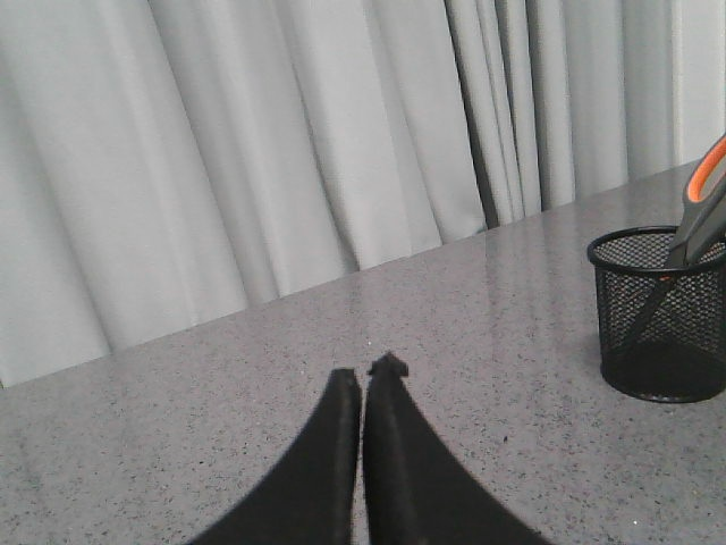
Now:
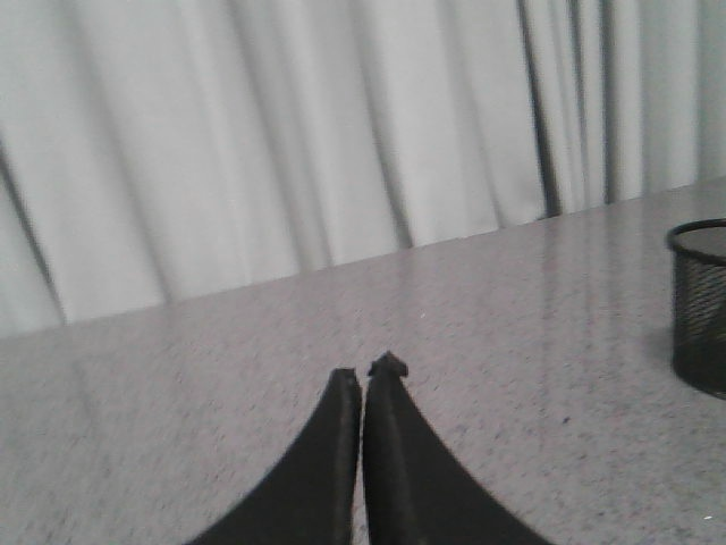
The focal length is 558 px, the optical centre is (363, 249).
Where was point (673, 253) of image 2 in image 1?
[593, 265]
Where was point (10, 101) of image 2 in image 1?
out of view
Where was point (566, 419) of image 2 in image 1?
[506, 437]
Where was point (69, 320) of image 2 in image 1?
[6, 385]
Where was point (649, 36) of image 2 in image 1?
[564, 48]
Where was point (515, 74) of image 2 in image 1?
[442, 94]
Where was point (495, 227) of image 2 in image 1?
[437, 244]
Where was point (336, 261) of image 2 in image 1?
[283, 292]
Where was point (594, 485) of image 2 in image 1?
[533, 503]
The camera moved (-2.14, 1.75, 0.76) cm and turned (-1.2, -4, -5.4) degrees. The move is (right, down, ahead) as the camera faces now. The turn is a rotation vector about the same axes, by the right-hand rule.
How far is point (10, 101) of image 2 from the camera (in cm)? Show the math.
Same point in image 1: out of view, so can't triangulate
Estimated depth: about 52.7 cm
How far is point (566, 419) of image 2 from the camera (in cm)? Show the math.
Same point in image 1: (506, 437)
Lens distortion: small
With the camera's turn undone = (506, 437) rotated by (1.2, 4, 5.4) degrees = (529, 442)
Shift in x = 529 - 566 = -37 px
Pixels from centre = 529 - 363 = 166 px
Depth = (focal length * move right - pixels from centre * move ahead) / shift = (558 * (-2.14) - 166 * 0.76) / (-37) = (-1194.12 - 126.16) / (-37) = -1320.28 / (-37) = 35.7 cm
